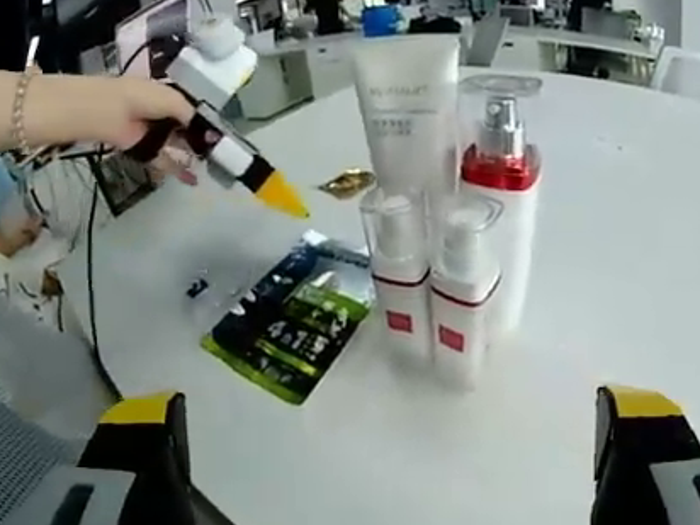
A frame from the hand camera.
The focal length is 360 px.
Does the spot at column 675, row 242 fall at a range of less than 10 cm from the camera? No.
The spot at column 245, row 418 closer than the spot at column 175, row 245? Yes.
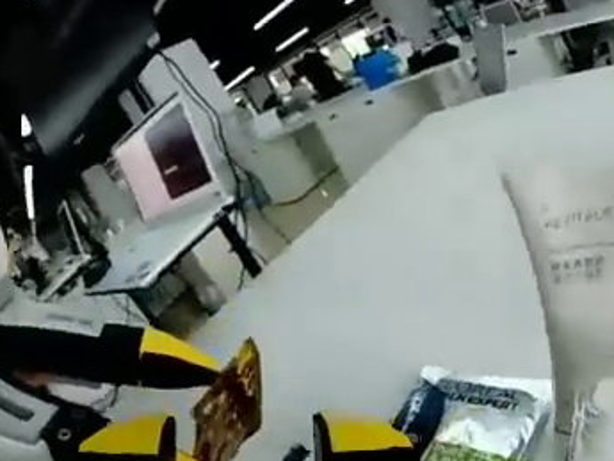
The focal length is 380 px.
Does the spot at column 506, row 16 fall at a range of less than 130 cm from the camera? No.
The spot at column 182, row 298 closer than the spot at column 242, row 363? No.
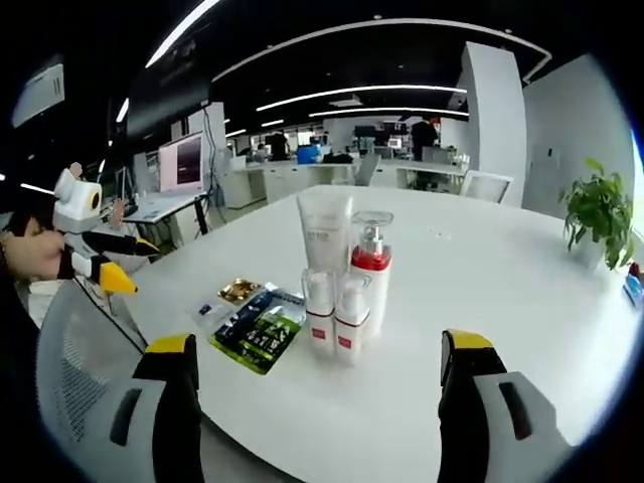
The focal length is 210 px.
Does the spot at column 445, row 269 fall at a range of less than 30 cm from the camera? No.
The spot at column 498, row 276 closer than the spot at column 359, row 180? Yes.
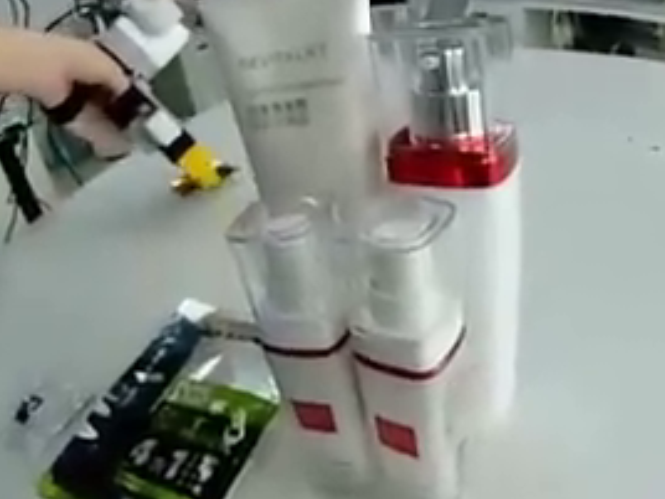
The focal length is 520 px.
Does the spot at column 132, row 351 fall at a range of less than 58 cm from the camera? Yes.
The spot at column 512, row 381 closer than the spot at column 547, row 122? Yes.
